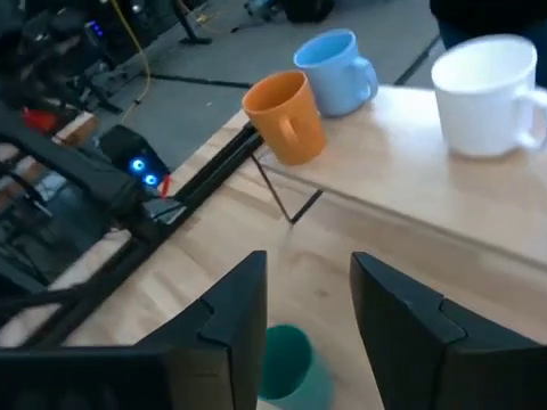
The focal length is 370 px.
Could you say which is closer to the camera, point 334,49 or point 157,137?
point 334,49

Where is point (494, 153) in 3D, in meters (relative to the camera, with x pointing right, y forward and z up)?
(0.214, 0.351, 0.050)

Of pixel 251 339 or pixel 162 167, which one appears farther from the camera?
pixel 162 167

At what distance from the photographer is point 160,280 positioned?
2.237 feet

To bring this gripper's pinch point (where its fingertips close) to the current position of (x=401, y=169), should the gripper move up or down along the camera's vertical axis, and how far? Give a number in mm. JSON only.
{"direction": "up", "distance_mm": 58}

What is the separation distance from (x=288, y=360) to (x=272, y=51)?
11.695ft

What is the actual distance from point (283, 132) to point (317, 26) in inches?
140.57

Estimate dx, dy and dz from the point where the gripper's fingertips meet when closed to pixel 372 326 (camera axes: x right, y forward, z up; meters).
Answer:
(0.011, -0.019, -0.012)

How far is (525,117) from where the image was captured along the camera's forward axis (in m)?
0.320

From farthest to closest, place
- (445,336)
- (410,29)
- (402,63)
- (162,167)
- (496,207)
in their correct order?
(410,29)
(402,63)
(162,167)
(496,207)
(445,336)

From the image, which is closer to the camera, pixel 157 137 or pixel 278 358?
pixel 278 358

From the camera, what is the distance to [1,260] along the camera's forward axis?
1567mm

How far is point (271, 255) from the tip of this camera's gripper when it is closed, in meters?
0.505

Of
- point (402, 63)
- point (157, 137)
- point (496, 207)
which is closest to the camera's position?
point (496, 207)

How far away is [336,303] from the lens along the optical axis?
1.640ft

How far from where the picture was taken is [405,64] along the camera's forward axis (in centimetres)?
249.9

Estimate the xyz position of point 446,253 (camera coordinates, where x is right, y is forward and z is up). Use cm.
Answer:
(22.7, 48.1, -6.4)

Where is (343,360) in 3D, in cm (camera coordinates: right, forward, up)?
(8.5, 44.6, -18.8)

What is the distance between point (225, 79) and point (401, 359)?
12.364 ft

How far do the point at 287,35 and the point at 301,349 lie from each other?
3782 mm

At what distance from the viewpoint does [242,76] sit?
3470mm

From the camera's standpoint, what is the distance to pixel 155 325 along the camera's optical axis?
24.23 inches

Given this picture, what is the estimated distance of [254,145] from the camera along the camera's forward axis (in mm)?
849

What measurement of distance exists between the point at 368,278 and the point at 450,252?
44.3 cm

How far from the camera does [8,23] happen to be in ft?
1.429

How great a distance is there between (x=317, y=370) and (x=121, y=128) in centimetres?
229.7

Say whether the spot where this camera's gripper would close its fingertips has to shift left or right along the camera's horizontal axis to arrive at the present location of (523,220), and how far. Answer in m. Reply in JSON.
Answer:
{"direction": "right", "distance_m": 0.202}
